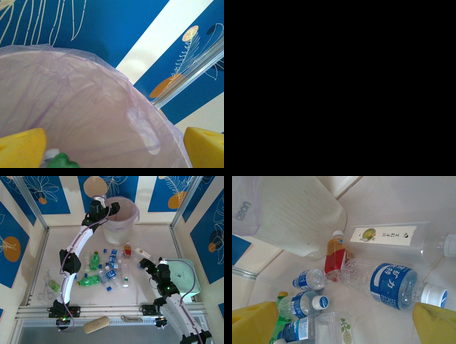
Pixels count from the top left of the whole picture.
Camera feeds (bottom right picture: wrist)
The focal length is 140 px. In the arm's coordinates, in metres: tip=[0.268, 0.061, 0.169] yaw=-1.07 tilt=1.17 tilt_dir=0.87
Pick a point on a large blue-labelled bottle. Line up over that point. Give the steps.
Large blue-labelled bottle: pixel (389, 282)
Going straight down, the gripper lands at: (416, 329)
Gap right in the picture ≈ -0.003 m
Gap up in the picture ≈ 0.051 m
Picture right, in the arm's axes = (cos(yaw), sin(yaw)) = (cos(-1.07), sin(-1.07)) = (0.480, -0.877)
Picture up, in the arm's axes = (-sin(yaw), cos(yaw)) = (0.877, 0.480)
Move = gap right × picture right + gap up × picture up = -0.003 × (0.480, -0.877) + 0.051 × (0.877, 0.480) = (0.043, 0.027) m
New position = tip + move = (0.268, 0.061) + (0.043, 0.027) = (0.311, 0.088) m
Length of the move = √(0.043² + 0.027²) = 0.051 m
Lined up already (within 0.02 m)? 0.051 ≥ 0.02, so no
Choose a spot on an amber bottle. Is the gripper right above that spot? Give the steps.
Amber bottle: pixel (335, 254)
Going straight down, the gripper lands at: (416, 329)
Gap right in the picture ≈ -0.114 m
Gap up in the picture ≈ 0.149 m
Picture right, in the arm's axes = (cos(yaw), sin(yaw)) = (cos(-1.07), sin(-1.07)) = (0.480, -0.877)
Picture up, in the arm's axes = (-sin(yaw), cos(yaw)) = (0.877, 0.480)
Move = gap right × picture right + gap up × picture up = -0.114 × (0.480, -0.877) + 0.149 × (0.877, 0.480) = (0.076, 0.171) m
New position = tip + move = (0.268, 0.061) + (0.076, 0.171) = (0.344, 0.232) m
Length of the move = √(0.076² + 0.171²) = 0.187 m
Lined up (within 0.02 m)? 0.187 ≥ 0.02, so no
